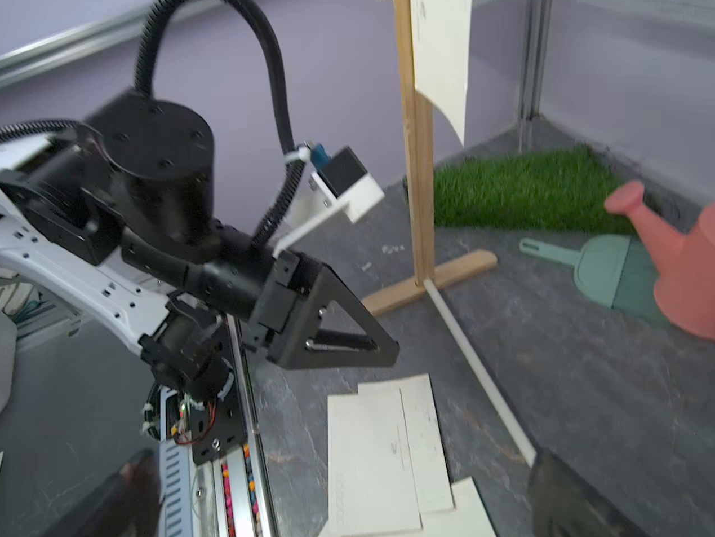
Relative to the gripper, the white rod at (485,379) is on the right.
Measured along the approach axis, the fingertips are short of the white rod at (485,379) by 11 in.
